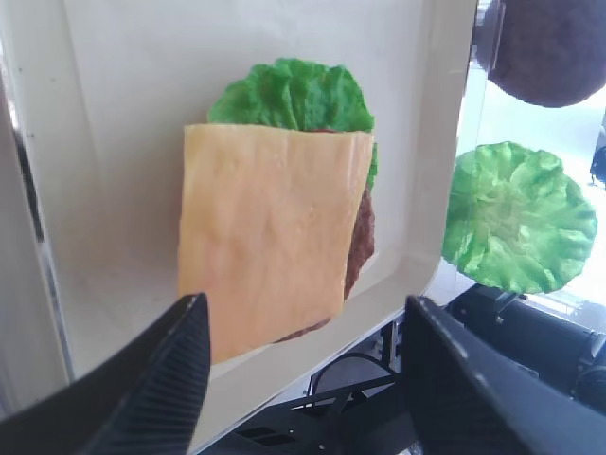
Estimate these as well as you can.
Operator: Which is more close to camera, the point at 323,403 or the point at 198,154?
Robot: The point at 198,154 is nearer.
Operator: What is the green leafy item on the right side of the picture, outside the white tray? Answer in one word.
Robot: Lettuce
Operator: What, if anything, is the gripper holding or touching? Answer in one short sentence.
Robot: The gripper doesn't appear to be holding anything.
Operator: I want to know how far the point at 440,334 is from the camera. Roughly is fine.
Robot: About 0.09 m.
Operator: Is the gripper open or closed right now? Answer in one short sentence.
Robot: The gripper is open.
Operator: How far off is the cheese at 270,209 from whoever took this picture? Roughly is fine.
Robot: Approximately 0.16 m.
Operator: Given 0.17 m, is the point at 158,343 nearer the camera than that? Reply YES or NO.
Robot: YES
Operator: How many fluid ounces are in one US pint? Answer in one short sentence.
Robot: One US pint is 16 US fluid ounces.
